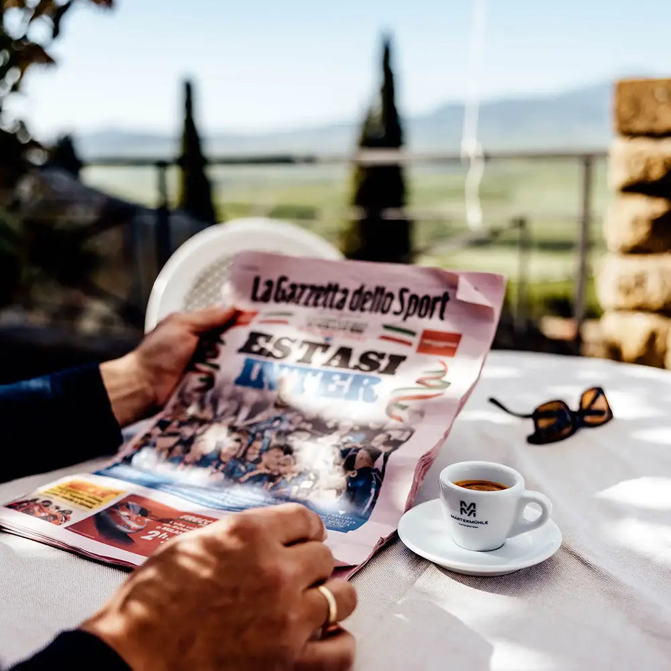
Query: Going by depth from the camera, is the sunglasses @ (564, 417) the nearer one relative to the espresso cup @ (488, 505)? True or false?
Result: false
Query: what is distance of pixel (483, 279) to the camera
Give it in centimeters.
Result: about 92.6 centimeters
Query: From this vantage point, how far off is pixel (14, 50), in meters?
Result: about 0.949 meters
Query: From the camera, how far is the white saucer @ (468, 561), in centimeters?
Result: about 72.4 centimeters
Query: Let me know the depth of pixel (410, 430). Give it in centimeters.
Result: about 86.2 centimeters
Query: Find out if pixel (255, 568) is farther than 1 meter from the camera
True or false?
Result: false
